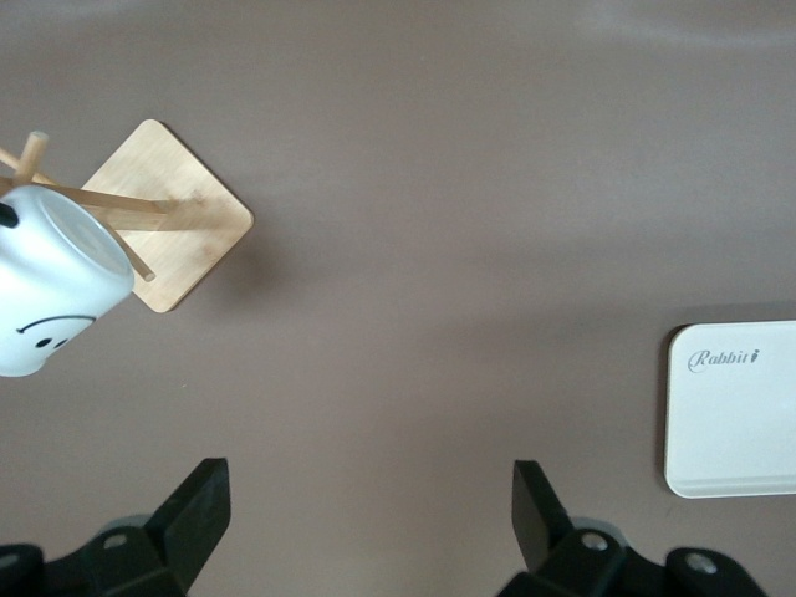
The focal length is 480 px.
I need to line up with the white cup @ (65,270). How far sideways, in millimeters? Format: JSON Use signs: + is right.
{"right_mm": -185}
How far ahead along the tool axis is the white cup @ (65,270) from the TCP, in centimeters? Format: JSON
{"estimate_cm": 12}
